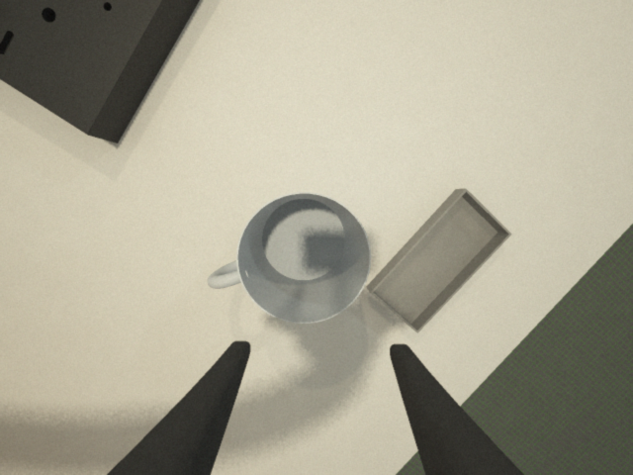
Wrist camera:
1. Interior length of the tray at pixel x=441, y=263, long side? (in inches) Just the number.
5
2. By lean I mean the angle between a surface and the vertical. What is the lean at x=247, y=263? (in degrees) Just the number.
3
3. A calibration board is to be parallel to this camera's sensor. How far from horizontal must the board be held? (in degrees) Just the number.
9
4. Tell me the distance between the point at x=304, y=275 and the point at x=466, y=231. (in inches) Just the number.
7
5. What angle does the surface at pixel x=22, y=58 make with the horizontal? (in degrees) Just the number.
0
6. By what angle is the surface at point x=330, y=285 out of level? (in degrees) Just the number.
87
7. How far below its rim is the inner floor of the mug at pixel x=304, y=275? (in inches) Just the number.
3
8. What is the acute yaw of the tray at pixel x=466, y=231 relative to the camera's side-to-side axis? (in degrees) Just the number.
49
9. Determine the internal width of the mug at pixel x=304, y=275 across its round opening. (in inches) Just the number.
4
